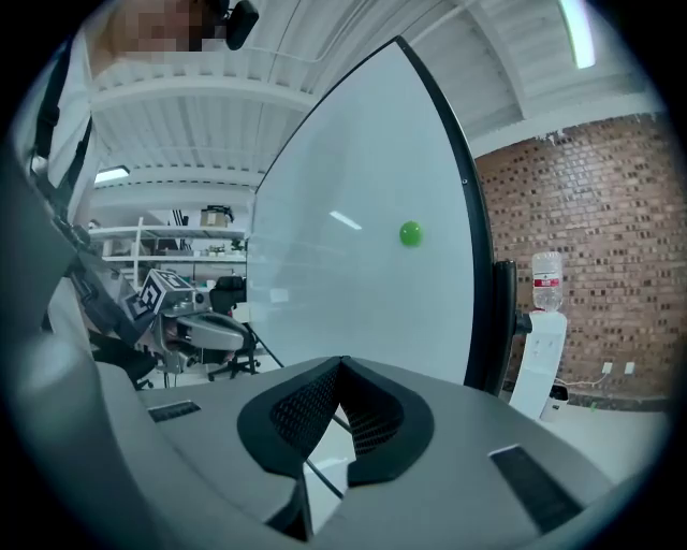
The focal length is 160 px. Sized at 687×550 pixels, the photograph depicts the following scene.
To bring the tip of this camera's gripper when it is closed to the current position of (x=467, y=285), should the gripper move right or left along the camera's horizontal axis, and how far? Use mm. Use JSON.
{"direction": "right", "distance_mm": 145}

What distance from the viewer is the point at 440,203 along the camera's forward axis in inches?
6.89

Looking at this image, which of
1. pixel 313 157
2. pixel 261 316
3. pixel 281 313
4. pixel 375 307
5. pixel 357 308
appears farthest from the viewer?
pixel 261 316

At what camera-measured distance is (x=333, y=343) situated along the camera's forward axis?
0.327 m

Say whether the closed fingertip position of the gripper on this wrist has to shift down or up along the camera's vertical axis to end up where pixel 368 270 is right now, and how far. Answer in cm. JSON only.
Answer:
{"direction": "up", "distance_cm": 5.8}

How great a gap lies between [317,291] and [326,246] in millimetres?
108

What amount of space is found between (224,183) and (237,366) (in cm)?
314.6

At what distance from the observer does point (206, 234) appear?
2209mm

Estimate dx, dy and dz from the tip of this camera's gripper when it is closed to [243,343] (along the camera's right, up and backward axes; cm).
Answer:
(-12.7, -4.1, -8.3)

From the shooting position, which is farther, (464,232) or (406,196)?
(406,196)

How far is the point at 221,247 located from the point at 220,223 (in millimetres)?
372

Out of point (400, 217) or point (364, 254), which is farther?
point (364, 254)

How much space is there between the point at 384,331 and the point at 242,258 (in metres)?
2.639

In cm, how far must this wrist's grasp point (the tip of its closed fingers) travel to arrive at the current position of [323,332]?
26.4

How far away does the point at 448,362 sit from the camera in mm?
162

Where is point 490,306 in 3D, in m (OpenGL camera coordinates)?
(0.152, -0.034, -0.131)

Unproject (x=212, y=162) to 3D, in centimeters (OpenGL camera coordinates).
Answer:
(-215.6, 183.1, -193.2)

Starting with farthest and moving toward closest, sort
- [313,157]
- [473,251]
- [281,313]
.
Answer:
[281,313]
[313,157]
[473,251]

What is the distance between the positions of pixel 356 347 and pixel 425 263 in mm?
186

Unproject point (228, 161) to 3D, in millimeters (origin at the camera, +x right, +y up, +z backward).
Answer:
(-1872, 1832, -2016)

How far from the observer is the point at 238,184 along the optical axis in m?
2.557

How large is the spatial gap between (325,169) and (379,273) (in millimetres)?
302

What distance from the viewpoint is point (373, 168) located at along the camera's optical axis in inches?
10.09

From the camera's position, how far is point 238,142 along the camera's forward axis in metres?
1.682

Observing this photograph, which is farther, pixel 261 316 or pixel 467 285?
pixel 261 316

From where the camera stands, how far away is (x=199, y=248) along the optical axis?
2178 mm

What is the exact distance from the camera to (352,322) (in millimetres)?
287
